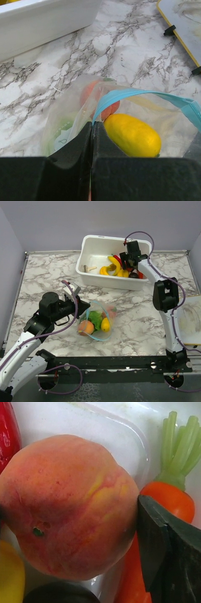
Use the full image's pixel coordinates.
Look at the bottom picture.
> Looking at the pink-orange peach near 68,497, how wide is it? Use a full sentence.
Width-wise, the pink-orange peach near 68,497 comes in at 6.4cm.
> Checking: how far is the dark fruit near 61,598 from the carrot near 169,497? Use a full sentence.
The direct distance between the dark fruit near 61,598 and the carrot near 169,497 works out to 9.4cm.
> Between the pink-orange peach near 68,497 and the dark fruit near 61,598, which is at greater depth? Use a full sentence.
Depth comparison of the pink-orange peach near 68,497 and the dark fruit near 61,598: the farther is the dark fruit.
